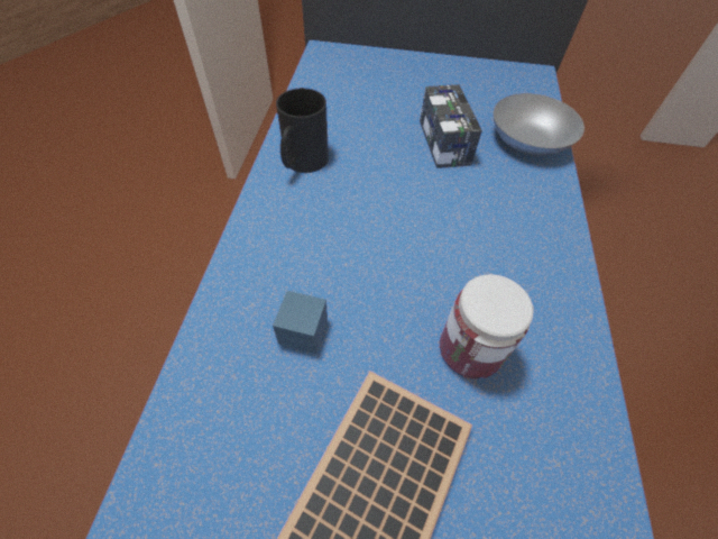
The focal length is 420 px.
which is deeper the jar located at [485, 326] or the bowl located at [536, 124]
The bowl is the more distant one.
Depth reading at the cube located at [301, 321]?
Somewhere near 0.495m.
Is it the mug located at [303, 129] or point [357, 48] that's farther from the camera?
Point [357, 48] is further away.
